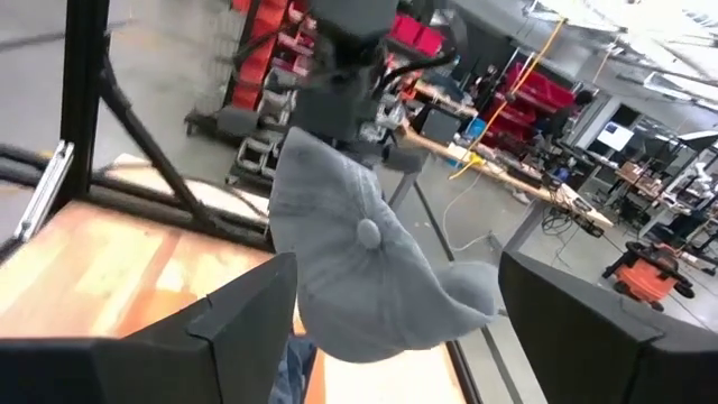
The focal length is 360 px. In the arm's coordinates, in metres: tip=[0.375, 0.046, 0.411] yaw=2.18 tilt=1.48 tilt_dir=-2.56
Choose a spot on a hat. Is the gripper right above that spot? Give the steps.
Hat: pixel (359, 269)
Going straight down, the gripper lands: below the image
Error right in the image ~ 0.012 m
Error up in the image ~ 0.080 m
Image right, in the arm's axes = (cos(yaw), sin(yaw)) = (cos(2.18), sin(2.18)) = (-0.572, 0.820)
Image up, in the arm's axes = (-sin(yaw), cos(yaw)) = (-0.820, -0.572)
Move = error right * image right + error up * image up = 0.012 * (-0.572, 0.820) + 0.080 * (-0.820, -0.572) = (-0.072, -0.036) m
New position = tip + move = (0.375, 0.046) + (-0.072, -0.036) = (0.303, 0.010) m
Distance to move = sqrt((-0.072)**2 + (-0.036)**2) = 0.080 m
Lined up (within 0.02 m)? 0.080 >= 0.02, so no
